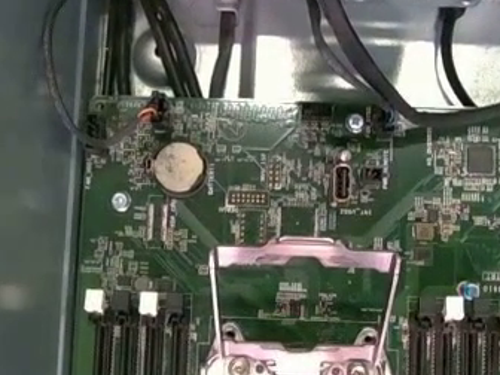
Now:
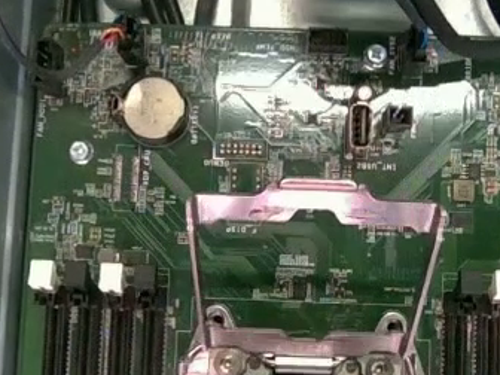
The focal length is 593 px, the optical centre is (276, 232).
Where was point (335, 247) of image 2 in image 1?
[323, 277]
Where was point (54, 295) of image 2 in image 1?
[103, 316]
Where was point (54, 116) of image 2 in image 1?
[99, 172]
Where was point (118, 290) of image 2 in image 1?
[153, 313]
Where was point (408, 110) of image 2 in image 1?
[379, 170]
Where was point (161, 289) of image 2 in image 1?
[186, 310]
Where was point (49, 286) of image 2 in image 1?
[100, 309]
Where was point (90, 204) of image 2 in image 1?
[128, 243]
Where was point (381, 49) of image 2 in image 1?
[359, 118]
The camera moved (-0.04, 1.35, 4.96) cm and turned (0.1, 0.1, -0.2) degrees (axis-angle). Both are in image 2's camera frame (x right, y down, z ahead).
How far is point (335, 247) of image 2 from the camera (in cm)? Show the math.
Same point in image 1: (323, 277)
Lens distortion: small
Without the rotation = (323, 277) rotated by (-0.1, -0.1, 0.2) degrees = (322, 278)
Parallax in y = 278 − 247 = 31 px
Pixels from centre = 278 − 232 = 46 px
Depth = (focal length × move down − pixels from centre × move ahead) / parallax = (593 × 1.35 − 46 × 4.96) / 31 = (800.55 − 228.16) / 31 = 572.39 / 31 = 18.5 cm
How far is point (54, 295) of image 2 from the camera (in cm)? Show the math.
Same point in image 1: (103, 316)
Lens distortion: small
Without the rotation = (103, 316) rotated by (-0.1, -0.1, 0.2) degrees = (102, 316)
Parallax in x = 102 − 54 = 48 px
Pixels from centre = 102 − 276 = -174 px
Depth = (focal length × move right − pixels from centre × move ahead) / parallax = (593 × (-0.04) − (-174) × 4.96) / 48 = (-23.72 − (-863.04)) / 48 = 839.32 / 48 = 17.5 cm
